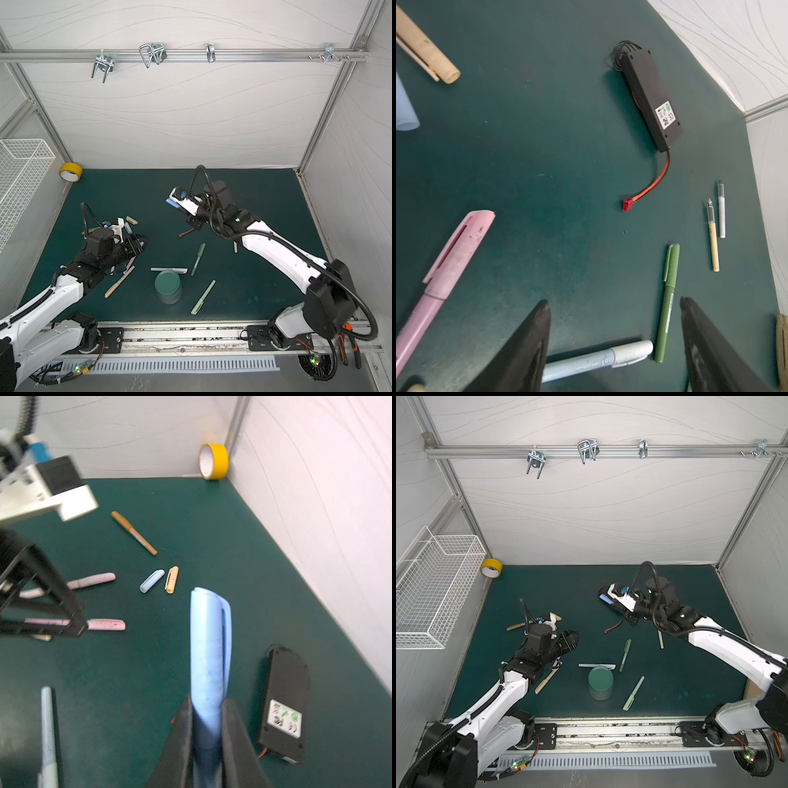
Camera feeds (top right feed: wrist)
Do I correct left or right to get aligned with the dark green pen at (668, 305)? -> It's right for the dark green pen at (668, 305).
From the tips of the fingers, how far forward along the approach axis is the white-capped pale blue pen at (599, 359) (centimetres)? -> 5.3 centimetres or so.
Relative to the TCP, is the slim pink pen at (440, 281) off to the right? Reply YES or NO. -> NO
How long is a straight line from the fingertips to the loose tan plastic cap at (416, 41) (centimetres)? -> It measures 21.3 centimetres.
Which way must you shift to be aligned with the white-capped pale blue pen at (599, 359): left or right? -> Left, that's it.
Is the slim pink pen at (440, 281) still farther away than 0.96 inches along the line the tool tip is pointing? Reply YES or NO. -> YES
